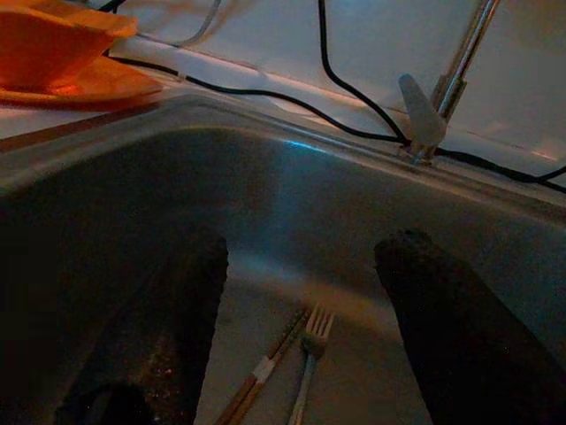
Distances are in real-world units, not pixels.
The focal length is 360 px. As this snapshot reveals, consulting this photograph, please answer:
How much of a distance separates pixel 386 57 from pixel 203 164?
0.24 metres

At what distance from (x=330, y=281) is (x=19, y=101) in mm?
327

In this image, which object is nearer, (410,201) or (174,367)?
(174,367)

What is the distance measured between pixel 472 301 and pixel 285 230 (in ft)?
1.07

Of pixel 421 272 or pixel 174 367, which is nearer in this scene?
pixel 174 367

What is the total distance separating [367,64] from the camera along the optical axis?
407 mm

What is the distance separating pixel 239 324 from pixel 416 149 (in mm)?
259

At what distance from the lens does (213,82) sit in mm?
440

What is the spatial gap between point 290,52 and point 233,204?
0.20 m

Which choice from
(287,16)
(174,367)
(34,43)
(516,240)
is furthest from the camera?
(287,16)

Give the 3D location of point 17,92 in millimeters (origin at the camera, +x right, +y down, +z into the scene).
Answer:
(-179, -79, 236)

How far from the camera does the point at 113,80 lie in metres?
0.31

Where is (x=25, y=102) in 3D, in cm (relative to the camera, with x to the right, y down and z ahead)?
(-17.9, -7.5, 24.4)

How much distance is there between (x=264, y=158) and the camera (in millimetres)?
361

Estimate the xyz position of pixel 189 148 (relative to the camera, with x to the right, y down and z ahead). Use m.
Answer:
(-0.084, -0.055, 0.320)

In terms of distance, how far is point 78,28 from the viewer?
0.24 metres

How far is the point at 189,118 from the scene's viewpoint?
329 mm

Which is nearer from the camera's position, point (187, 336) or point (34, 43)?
point (187, 336)

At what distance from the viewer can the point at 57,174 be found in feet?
0.65

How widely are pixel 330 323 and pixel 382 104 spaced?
26.2 centimetres

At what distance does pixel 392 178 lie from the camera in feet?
1.16

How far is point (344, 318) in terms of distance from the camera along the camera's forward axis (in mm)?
396

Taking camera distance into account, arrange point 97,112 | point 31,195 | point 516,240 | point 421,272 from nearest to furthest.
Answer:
point 421,272 < point 31,195 < point 97,112 < point 516,240
